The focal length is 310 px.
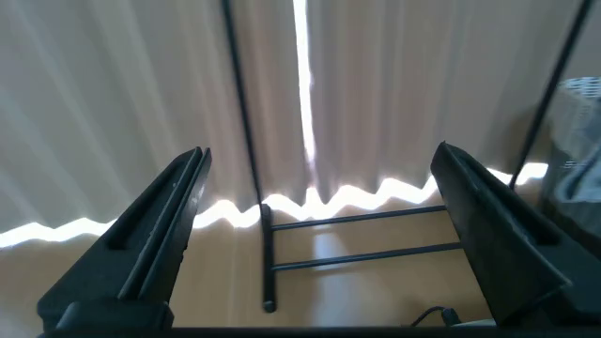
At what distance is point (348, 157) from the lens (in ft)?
3.507

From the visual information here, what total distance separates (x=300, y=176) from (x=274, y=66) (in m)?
0.382

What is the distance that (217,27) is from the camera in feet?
2.518

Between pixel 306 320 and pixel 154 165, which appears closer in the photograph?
pixel 306 320

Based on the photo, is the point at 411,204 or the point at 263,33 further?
the point at 411,204

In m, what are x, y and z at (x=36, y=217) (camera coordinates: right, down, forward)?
(-0.955, 0.179, 1.116)

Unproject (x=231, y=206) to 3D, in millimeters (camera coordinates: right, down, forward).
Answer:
(-241, 138, 1133)

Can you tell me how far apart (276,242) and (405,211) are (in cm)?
46.2

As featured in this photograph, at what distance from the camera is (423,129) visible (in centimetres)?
101.1

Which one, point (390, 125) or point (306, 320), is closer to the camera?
point (306, 320)

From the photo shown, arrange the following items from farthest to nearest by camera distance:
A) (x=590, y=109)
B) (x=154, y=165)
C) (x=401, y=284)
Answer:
(x=154, y=165) → (x=401, y=284) → (x=590, y=109)

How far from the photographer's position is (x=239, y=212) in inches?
44.29

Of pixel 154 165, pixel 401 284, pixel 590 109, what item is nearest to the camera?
pixel 590 109

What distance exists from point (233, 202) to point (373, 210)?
50.7cm

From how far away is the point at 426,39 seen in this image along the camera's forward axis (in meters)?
0.849

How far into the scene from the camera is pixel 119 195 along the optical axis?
3.490ft

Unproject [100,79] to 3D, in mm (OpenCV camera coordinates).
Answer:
(-540, -246, 841)

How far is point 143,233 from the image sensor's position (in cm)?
13.2

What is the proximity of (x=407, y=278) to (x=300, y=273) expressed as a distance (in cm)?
31.1

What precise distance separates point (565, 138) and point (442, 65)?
0.361m

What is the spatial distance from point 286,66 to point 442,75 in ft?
1.529

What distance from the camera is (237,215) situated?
3.695 feet

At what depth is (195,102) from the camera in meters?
0.910
